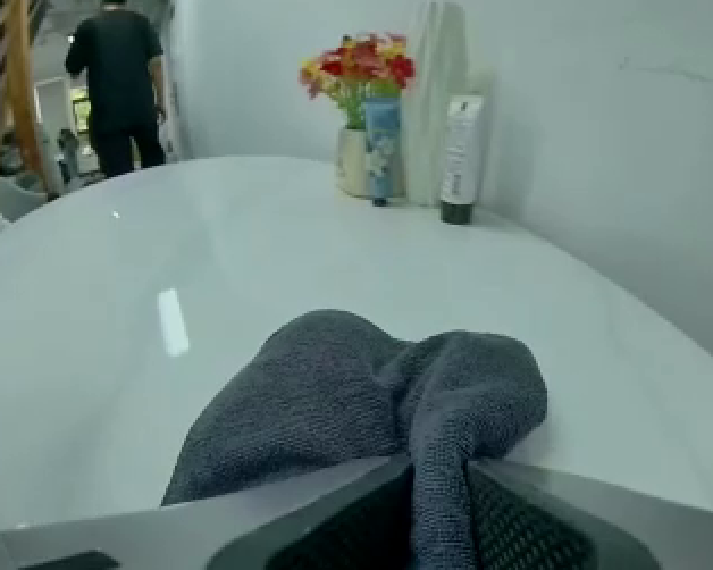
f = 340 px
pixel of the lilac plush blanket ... Lilac plush blanket not visible
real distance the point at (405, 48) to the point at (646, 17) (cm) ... 22
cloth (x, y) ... (400, 405)
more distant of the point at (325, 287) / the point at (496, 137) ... point at (496, 137)
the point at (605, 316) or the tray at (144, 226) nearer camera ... No tray in this image
